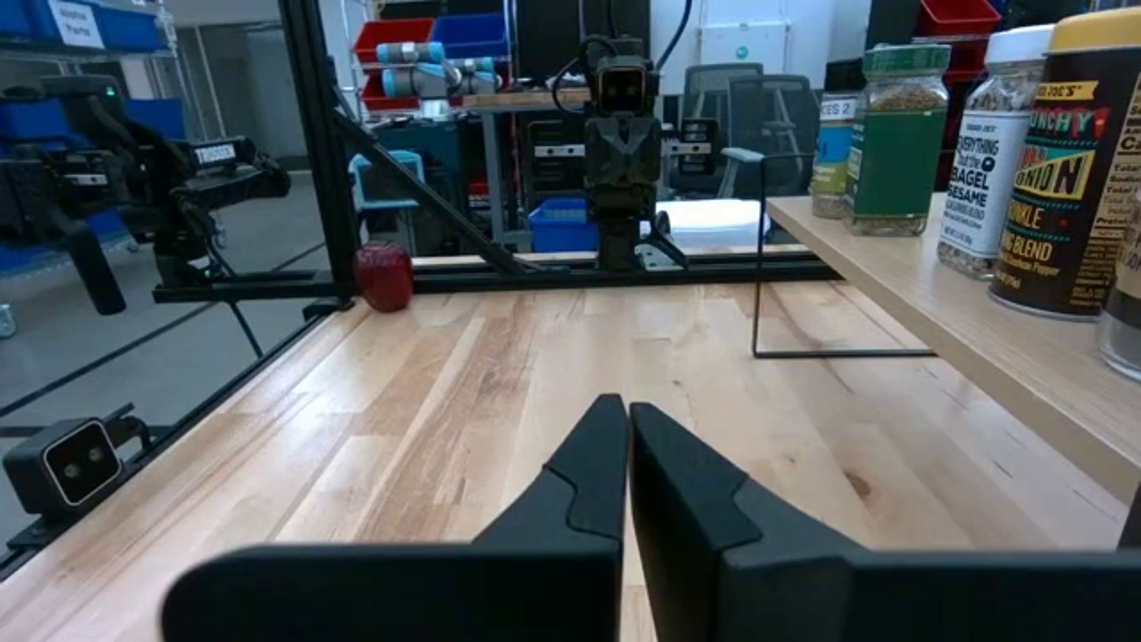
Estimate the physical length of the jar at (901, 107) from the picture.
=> Measured end to end, the jar at (901, 107) is approximately 4.2 inches.
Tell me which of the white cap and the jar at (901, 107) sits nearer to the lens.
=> Between the white cap and the jar at (901, 107), the lens is nearest to the white cap.
